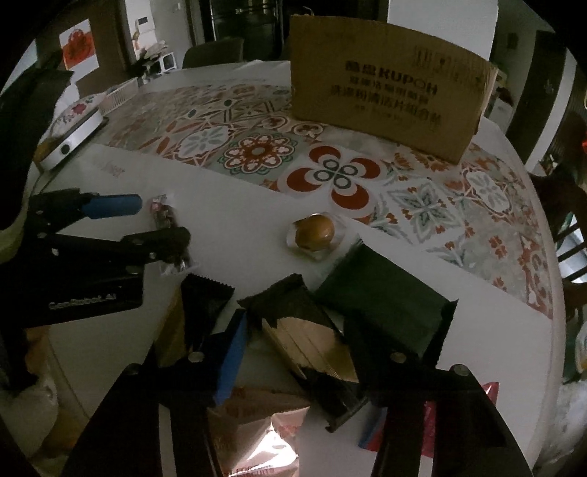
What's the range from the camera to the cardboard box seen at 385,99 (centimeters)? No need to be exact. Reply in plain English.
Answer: The distance from the camera to the cardboard box seen at 385,99 is 19 cm.
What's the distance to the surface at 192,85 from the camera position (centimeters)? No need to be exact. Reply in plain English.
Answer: Seen from the camera, the surface at 192,85 lies at a depth of 45 cm.
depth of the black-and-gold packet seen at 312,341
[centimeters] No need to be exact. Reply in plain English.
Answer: From the lens, the black-and-gold packet seen at 312,341 is about 11 cm away.
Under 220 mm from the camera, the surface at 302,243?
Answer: Yep.
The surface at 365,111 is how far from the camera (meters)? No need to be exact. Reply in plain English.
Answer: In this image, the depth of the surface at 365,111 is roughly 0.22 m.
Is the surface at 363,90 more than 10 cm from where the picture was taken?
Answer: Yep.
